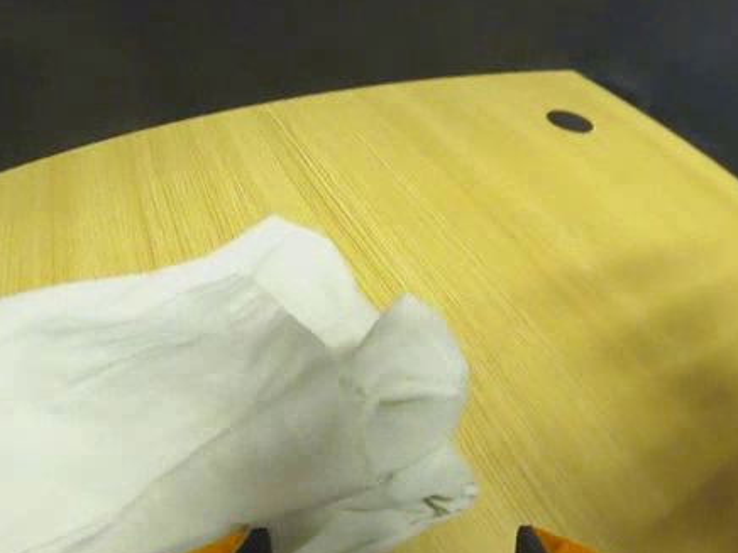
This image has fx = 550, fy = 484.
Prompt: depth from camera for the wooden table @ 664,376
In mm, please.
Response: 312 millimeters

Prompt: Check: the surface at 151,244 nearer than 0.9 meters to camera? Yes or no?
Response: yes

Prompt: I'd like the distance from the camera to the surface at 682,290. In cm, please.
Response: 37.4 centimeters

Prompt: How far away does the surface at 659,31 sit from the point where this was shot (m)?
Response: 0.581 meters

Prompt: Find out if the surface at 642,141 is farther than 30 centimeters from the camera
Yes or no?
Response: yes

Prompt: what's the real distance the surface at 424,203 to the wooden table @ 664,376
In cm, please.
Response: 23.1 centimeters

